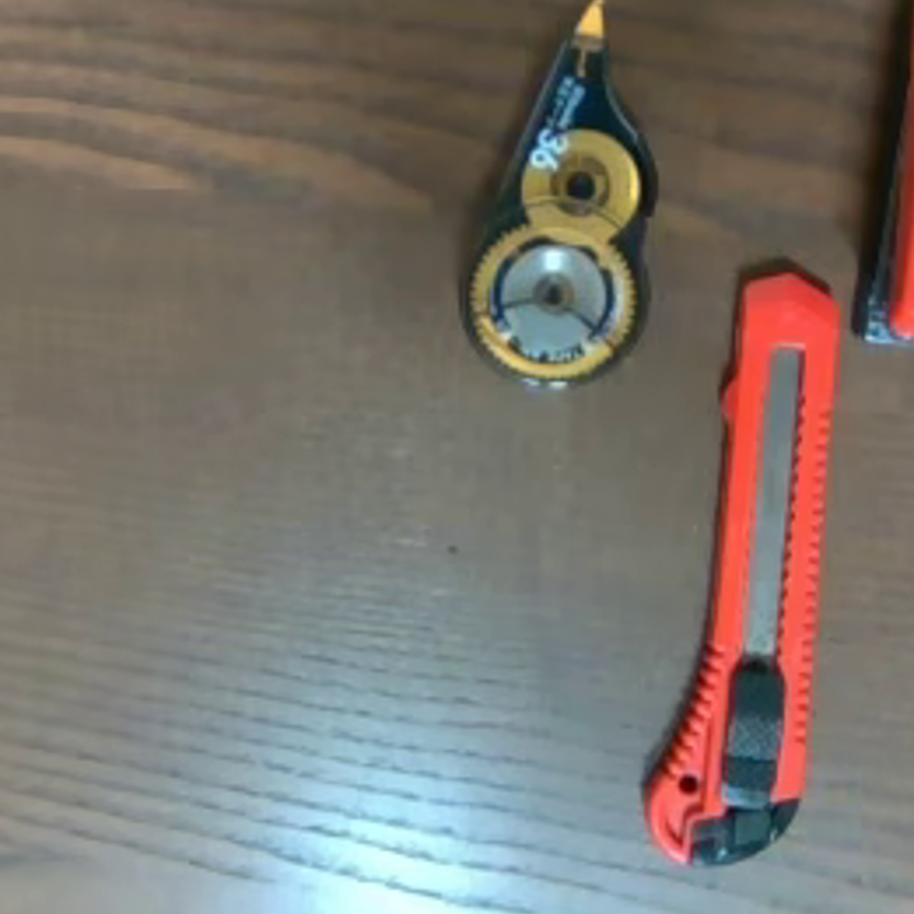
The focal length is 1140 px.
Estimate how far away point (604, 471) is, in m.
0.295
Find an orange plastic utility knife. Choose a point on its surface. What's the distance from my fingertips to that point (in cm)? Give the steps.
Where the fingertips would meet: at (411, 888), depth: about 9.5 cm
Orange plastic utility knife: at (737, 758), depth: about 28.1 cm
Ahead = object depth - fingertip depth = 28.1 - 9.5 = 18.6 cm
Right of the fingertips: about 7.9 cm
Down from the fingertips: about 3.4 cm
Distance = sqrt(ahead^2 + right^2 + down^2) = sqrt(18.6^2 + 7.9^2 + 3.4^2) = 20.5 cm
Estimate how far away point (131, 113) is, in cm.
30.4
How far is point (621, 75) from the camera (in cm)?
29.4
